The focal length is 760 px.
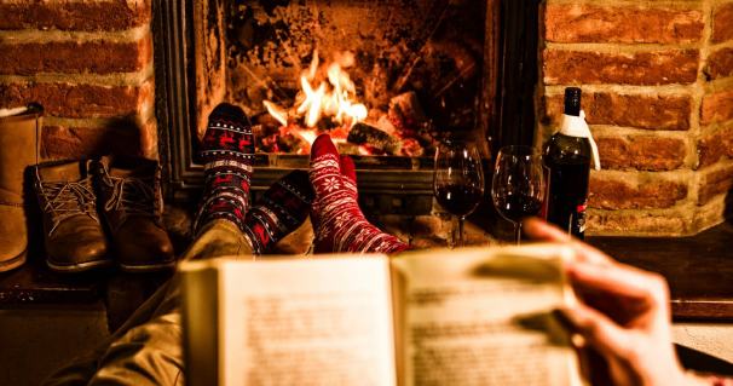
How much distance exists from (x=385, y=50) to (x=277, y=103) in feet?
0.97

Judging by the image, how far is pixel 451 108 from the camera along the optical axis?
6.08ft

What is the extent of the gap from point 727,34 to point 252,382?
129 cm

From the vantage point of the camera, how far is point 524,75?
1.57 meters

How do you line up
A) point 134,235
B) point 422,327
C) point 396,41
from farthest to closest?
point 396,41 → point 134,235 → point 422,327

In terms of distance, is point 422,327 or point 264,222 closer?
point 422,327

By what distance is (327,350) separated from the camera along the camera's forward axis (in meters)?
0.55

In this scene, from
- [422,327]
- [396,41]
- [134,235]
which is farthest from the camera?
[396,41]

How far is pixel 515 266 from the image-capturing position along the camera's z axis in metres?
0.54

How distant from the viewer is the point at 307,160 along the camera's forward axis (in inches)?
67.0

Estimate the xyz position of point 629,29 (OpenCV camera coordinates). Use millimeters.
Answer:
(500, -310, 1443)

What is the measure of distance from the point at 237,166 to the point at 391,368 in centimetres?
109

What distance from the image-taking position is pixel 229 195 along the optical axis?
153 cm

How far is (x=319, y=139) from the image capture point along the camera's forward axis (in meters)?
1.61

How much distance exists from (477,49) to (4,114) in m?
1.04

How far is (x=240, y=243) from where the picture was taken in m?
1.35

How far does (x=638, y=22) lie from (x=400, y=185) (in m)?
0.57

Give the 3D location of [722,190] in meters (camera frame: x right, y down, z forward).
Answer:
(0.75, -0.01, 1.60)

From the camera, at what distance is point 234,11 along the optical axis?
70.7 inches

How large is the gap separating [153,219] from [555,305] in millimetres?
1095

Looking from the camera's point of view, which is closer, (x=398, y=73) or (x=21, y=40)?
(x=21, y=40)

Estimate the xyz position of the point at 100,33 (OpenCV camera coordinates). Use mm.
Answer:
(-527, -317, 1509)

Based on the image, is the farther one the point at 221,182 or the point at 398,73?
the point at 398,73
